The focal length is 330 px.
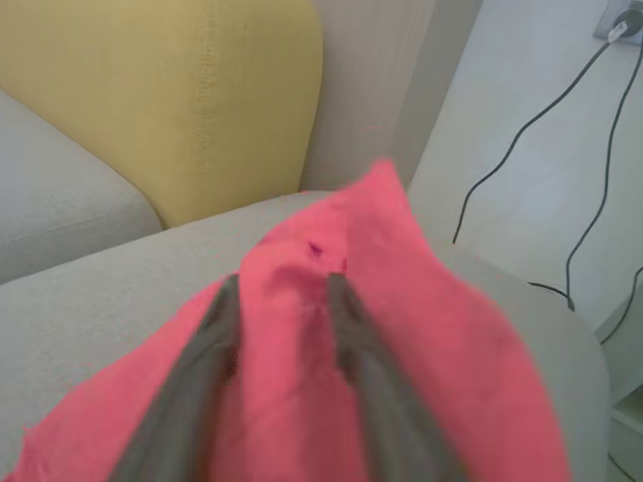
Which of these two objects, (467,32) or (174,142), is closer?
(174,142)

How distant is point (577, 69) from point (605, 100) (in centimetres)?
7.7

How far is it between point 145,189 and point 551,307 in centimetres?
67.9

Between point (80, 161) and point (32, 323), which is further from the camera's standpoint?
point (80, 161)

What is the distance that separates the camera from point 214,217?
1.502 ft

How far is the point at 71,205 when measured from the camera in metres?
0.434

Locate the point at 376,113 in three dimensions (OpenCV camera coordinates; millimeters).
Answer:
(103, -244, 652)

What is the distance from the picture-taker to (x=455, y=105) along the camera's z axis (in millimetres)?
804

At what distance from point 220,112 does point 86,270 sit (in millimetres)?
305

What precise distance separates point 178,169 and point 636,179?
0.842 metres

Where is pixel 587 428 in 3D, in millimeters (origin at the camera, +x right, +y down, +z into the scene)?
(249, 176, 314)

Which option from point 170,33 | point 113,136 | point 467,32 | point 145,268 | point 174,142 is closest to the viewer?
point 145,268

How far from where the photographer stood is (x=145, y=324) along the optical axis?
25.2cm

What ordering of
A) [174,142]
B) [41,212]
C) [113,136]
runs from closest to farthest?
[41,212] < [174,142] < [113,136]

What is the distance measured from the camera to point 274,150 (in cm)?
61.9

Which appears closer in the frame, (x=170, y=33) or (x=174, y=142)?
(x=170, y=33)

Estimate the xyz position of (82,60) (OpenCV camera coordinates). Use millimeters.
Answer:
(-463, -355, 589)

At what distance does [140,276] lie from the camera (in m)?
0.303

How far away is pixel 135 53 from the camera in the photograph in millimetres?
488

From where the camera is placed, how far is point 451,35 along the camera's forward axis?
0.659m

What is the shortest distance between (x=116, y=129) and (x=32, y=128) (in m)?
0.193

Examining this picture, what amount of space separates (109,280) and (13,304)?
77mm

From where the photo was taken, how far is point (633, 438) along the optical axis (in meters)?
0.576
